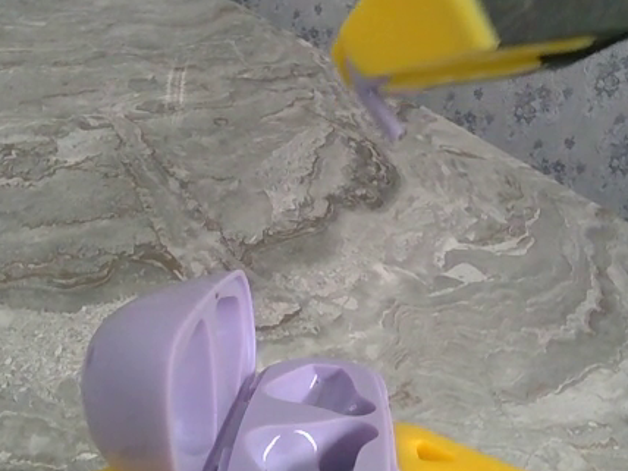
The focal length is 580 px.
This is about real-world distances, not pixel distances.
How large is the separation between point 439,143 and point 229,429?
535mm

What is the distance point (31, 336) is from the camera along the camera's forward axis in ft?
0.925

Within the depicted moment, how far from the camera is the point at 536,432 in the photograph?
33.5cm

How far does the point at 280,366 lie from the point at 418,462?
0.094 feet

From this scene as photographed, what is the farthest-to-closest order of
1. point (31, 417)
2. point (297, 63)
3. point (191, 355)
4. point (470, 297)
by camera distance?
point (297, 63) → point (470, 297) → point (31, 417) → point (191, 355)

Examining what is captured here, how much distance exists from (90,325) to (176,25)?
41.1 centimetres

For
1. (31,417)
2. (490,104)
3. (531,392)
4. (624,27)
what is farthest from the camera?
(490,104)

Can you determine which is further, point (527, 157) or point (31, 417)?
point (527, 157)

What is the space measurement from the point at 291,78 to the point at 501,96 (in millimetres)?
250

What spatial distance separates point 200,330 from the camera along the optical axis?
7.3cm

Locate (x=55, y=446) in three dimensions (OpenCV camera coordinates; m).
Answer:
(-0.113, 0.092, 0.245)

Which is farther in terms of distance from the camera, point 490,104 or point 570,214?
point 490,104

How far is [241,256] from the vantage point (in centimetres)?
37.2

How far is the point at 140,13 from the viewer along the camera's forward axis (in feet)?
1.975

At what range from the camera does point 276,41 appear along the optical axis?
25.60 inches

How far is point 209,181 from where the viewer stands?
420 millimetres

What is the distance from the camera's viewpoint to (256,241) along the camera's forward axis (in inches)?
15.19

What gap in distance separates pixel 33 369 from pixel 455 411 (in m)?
0.226

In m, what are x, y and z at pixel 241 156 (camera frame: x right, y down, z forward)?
(-0.058, -0.063, 0.458)

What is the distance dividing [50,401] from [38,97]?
26.8cm

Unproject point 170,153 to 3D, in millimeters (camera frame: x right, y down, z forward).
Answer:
(-108, -62, 432)

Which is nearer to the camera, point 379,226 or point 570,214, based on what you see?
point 379,226

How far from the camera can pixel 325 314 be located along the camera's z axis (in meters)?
0.355
